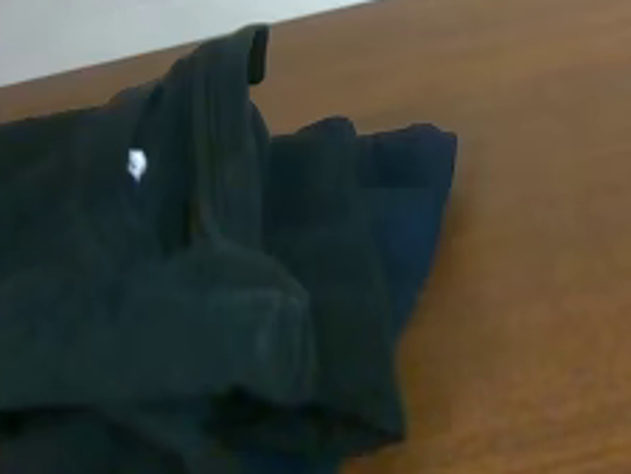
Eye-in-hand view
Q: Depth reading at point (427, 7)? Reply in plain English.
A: Point (427, 7) has a depth from the camera of 580 millimeters.
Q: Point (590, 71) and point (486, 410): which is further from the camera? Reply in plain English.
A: When point (590, 71) and point (486, 410) are compared by camera distance, the farther is point (590, 71).
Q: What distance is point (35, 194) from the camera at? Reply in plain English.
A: The camera is separated from point (35, 194) by 334 millimeters.
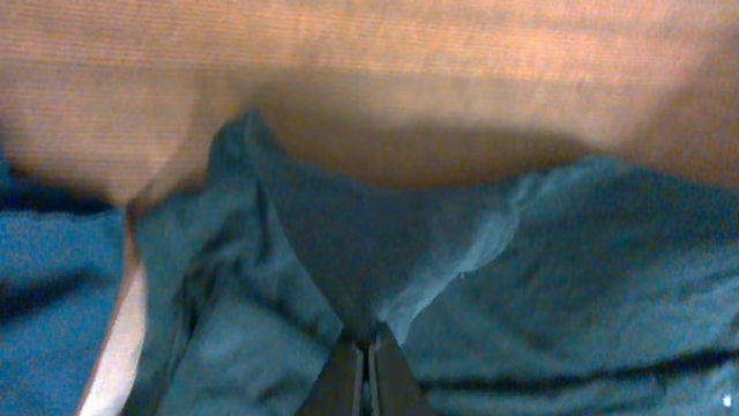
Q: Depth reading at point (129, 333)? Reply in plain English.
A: Point (129, 333) has a depth from the camera of 223 millimeters.
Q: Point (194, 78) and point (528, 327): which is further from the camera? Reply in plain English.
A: When point (194, 78) and point (528, 327) are compared by camera distance, the farther is point (528, 327).
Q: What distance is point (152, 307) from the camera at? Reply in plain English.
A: The camera is separated from point (152, 307) by 221 millimeters.
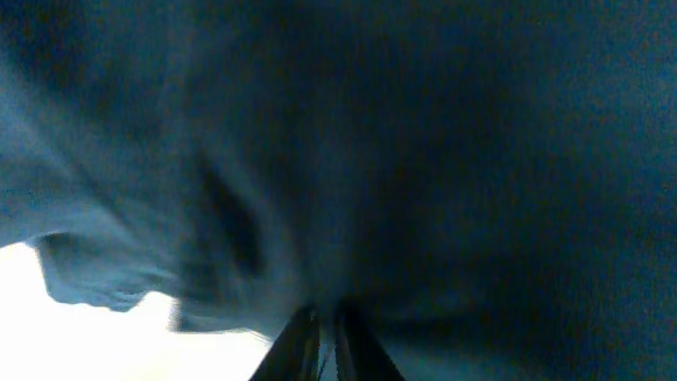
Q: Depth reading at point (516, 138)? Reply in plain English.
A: Point (516, 138) has a depth from the camera of 77 millimeters.
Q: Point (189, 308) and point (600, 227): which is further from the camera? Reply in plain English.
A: When point (189, 308) and point (600, 227) are compared by camera distance, the farther is point (189, 308).
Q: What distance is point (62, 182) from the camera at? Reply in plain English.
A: The camera is separated from point (62, 182) by 121 millimeters.
